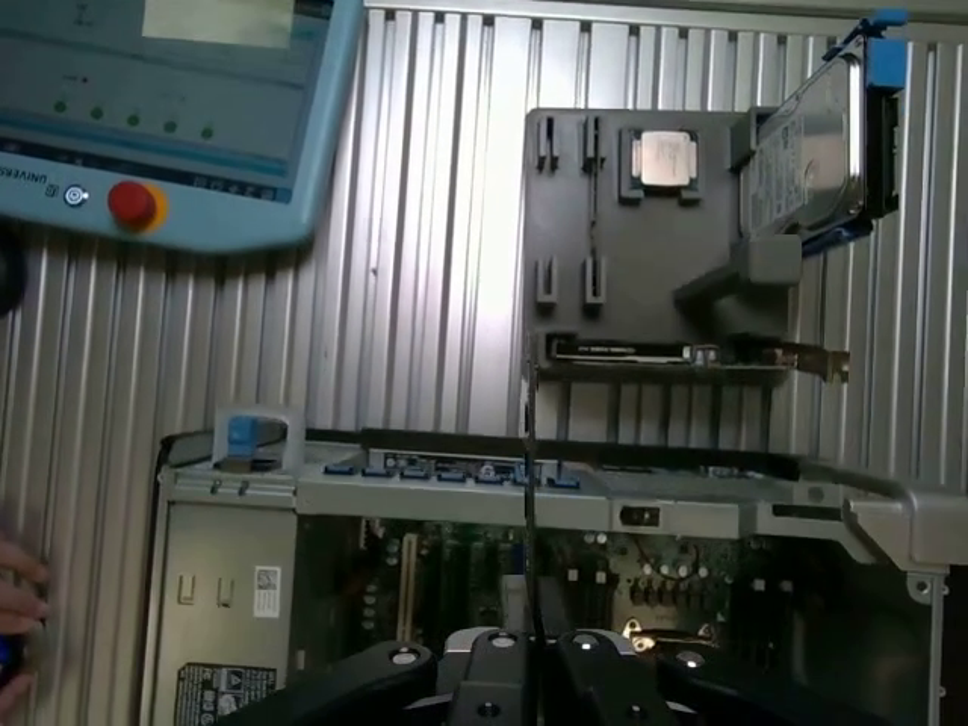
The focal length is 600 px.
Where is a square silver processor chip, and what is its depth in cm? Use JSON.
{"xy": [663, 155], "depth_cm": 45.8}
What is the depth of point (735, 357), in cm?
40.0
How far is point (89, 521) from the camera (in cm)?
45.5
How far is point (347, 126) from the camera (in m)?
0.473
